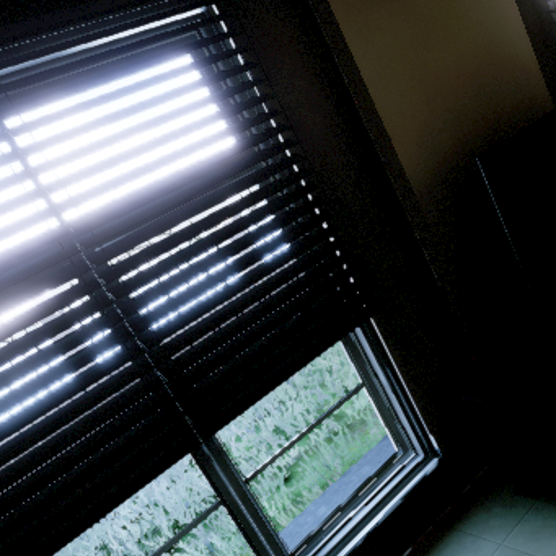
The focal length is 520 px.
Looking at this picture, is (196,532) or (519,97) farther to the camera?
(196,532)

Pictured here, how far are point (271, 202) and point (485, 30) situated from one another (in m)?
1.69

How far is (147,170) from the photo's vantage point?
205 cm

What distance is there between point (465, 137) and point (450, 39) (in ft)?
1.64

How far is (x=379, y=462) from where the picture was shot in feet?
13.2

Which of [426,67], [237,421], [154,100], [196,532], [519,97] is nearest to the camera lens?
[154,100]

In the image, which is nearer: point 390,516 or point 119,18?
point 119,18

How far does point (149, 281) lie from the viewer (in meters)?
1.97

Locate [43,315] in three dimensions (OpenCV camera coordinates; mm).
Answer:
(-796, 141, 1777)

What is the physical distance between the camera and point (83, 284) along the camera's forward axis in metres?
1.89

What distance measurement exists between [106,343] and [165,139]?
2.68ft

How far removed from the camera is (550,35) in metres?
3.52

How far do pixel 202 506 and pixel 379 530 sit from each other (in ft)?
8.93

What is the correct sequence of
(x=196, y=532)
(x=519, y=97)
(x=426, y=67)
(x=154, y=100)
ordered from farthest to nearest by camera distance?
(x=196, y=532), (x=519, y=97), (x=426, y=67), (x=154, y=100)

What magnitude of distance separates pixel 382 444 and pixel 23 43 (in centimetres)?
366

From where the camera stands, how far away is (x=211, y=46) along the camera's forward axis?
2.34 m

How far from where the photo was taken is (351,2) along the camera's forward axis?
2.61 meters

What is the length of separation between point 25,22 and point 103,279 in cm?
90

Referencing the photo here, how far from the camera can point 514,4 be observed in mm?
3213

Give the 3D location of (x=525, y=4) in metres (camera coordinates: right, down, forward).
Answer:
(1.50, -1.62, 3.44)

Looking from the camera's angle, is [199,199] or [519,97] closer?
[199,199]

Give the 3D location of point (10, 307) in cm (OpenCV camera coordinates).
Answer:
(-88, 11, 174)

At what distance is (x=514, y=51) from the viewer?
316 centimetres
